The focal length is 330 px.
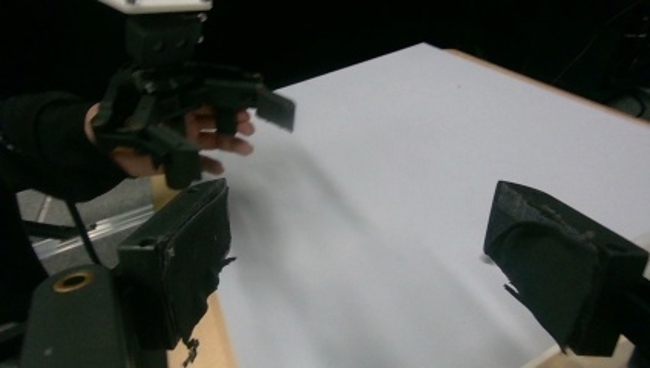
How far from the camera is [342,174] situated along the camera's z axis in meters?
0.388

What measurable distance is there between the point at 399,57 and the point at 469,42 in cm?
111.1

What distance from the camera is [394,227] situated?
31.9 cm

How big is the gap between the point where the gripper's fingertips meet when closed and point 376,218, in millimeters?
224

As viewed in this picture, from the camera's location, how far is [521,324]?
23.7 cm

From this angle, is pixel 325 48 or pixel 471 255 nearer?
pixel 471 255

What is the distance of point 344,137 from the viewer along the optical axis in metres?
0.444

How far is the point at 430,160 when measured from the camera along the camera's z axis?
0.388 meters

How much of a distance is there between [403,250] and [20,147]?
0.362 meters

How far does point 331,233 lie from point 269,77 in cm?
85.5

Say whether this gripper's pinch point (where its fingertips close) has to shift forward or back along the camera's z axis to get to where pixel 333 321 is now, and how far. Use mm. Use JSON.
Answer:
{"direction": "forward", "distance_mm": 144}

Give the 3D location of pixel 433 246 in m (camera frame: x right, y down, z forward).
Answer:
(0.097, 0.056, 0.297)

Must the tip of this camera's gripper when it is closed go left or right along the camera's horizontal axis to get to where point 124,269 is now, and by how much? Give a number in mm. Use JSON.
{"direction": "left", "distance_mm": 45}

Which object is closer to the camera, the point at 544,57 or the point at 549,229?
the point at 549,229

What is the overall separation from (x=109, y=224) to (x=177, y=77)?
129.7 cm

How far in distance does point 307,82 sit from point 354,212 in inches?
13.07

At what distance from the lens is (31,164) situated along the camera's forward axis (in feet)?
1.023

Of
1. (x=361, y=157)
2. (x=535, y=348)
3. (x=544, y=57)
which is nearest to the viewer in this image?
(x=535, y=348)

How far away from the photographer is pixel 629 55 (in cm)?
140.4

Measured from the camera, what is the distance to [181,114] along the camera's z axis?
271 mm

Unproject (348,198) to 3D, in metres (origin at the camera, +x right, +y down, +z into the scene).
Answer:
(0.026, 0.016, 0.357)

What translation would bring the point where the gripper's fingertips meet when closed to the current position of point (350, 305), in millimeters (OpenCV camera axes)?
(12, 90, 151)

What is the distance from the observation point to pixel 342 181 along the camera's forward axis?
0.378 meters

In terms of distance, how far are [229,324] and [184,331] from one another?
219 millimetres

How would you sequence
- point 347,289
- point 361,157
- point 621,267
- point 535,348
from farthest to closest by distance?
1. point 361,157
2. point 347,289
3. point 535,348
4. point 621,267

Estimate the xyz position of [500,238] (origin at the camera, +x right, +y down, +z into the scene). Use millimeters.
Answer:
(48, 15, 90)
